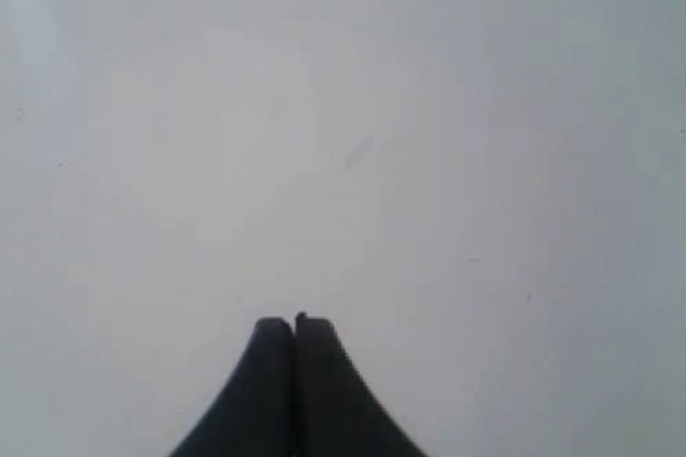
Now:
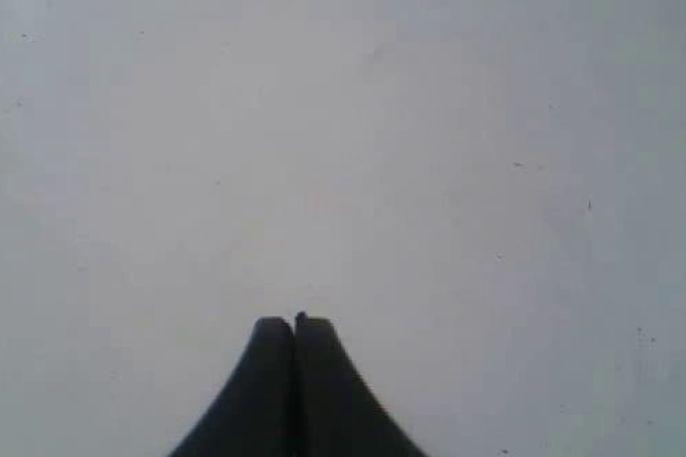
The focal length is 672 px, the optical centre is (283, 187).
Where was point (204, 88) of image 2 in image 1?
[214, 200]
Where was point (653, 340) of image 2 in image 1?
[570, 422]
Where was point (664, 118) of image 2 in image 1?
[601, 203]
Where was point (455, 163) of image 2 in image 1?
[422, 262]
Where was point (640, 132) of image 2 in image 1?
[579, 219]
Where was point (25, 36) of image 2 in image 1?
[64, 158]
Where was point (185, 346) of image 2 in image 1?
hidden
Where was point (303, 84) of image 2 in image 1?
[296, 188]
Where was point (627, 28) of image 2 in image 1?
[579, 104]
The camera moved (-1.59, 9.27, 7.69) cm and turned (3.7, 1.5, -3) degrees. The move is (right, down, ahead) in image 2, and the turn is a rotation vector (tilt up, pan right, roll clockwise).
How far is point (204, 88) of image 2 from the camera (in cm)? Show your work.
Match in image 1: (214, 200)
Lens distortion: small
Corrected for the turn = (214, 200) rotated by (-3.7, -1.5, 3) degrees = (194, 239)
Shift in y = 239 − 88 = 151 px
Pixels from centre = 239 − 187 = 52 px
Depth = (focal length × move down − pixels from centre × move ahead) / shift = (672 × 9.27 − 52 × 7.69) / 151 = (6229.44 − 399.88) / 151 = 5829.56 / 151 = 38.6 cm
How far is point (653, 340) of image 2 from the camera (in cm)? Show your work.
Match in image 1: (570, 422)
Lens distortion: small
Corrected for the turn = (570, 422) rotated by (-3.7, -1.5, 3) degrees = (543, 484)
Shift in y = 484 − 340 = 144 px
Pixels from centre = 484 − 187 = 297 px
Depth = (focal length × move down − pixels from centre × move ahead) / shift = (672 × 9.27 − 297 × 7.69) / 144 = (6229.44 − 2283.93) / 144 = 3945.51 / 144 = 27.4 cm
